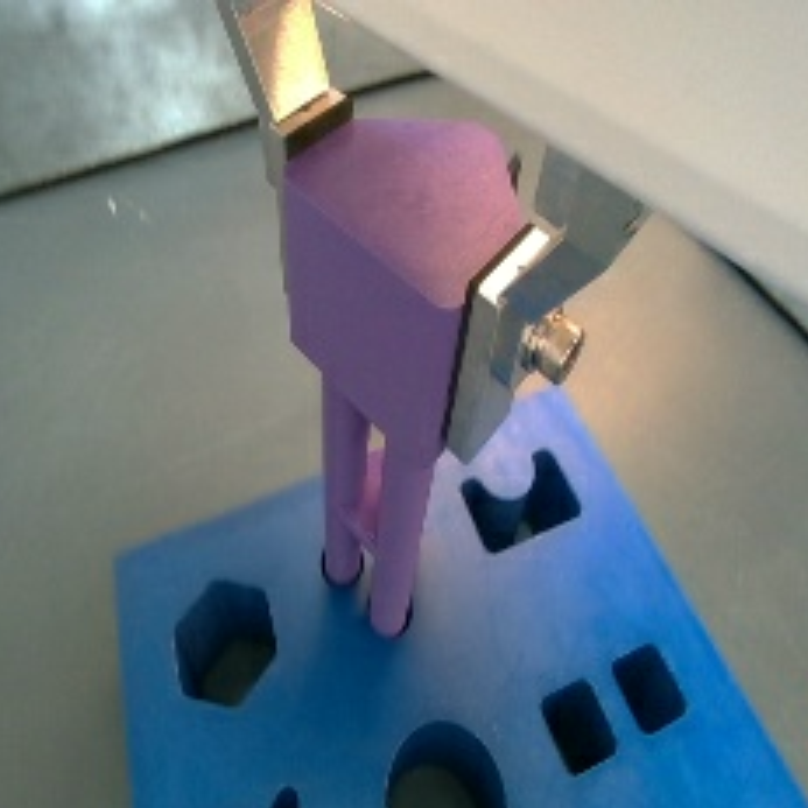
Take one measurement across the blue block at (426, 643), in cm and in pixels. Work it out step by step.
True span ≈ 23.7 cm
Edge pixels: (124, 643), (711, 643)
Span in the image = 711 - 124 = 587 px
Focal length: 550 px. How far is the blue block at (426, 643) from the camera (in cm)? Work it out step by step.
Distance = focal length · true span / span in the image = 550 · 23.7 / 587 = 22.2 cm
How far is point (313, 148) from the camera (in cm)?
13.1
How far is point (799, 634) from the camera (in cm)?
27.2
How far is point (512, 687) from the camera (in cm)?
21.2
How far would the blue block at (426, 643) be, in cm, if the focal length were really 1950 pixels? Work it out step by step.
Distance = focal length · true span / span in the image = 1950 · 23.7 / 587 = 78.7 cm
